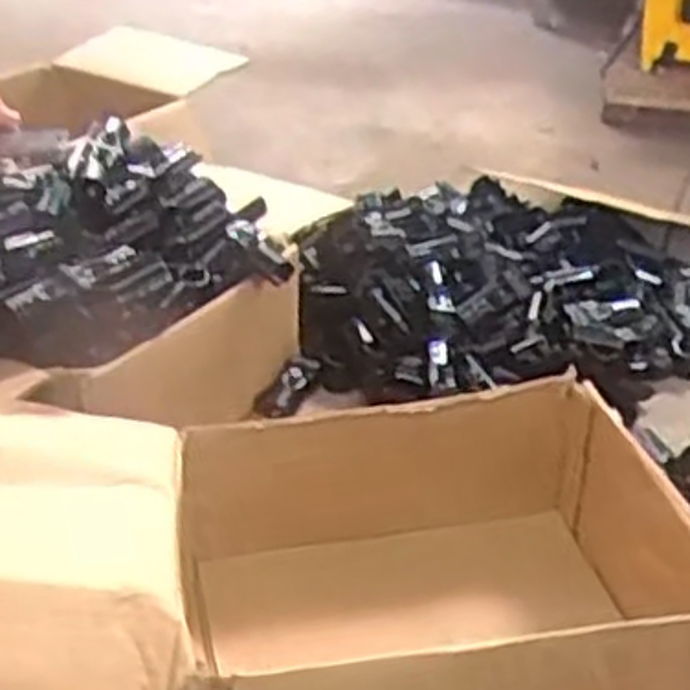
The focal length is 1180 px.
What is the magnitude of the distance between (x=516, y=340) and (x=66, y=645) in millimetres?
602

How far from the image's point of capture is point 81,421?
2.813 ft

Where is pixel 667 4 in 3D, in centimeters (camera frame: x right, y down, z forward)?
(50.1, -52.8, 189.6)

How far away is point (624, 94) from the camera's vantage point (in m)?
1.871

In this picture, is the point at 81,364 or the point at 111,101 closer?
the point at 81,364

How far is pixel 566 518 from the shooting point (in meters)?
0.952

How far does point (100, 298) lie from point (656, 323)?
567mm

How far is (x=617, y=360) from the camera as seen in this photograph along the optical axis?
1.156 m

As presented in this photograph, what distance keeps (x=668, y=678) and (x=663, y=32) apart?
1436 mm

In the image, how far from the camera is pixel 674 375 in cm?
118.5

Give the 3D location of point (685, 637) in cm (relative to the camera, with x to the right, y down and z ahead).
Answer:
(19.9, 17.1, 69.1)

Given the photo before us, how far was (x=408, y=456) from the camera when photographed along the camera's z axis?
93.9cm

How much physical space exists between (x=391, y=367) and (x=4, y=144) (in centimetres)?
73.4

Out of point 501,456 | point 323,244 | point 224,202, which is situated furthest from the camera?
point 323,244

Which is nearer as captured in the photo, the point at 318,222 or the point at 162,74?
the point at 318,222

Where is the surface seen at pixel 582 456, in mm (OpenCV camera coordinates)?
(186, 87, 931)

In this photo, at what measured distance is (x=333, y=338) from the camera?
47.83 inches

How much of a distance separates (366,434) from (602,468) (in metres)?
0.184

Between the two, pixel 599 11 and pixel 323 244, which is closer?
pixel 323 244

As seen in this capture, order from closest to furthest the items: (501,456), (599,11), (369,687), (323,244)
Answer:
(369,687) → (501,456) → (323,244) → (599,11)

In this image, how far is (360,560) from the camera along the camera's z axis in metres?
0.973

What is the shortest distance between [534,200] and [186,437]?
2.336 ft

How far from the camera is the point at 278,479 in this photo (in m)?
0.918
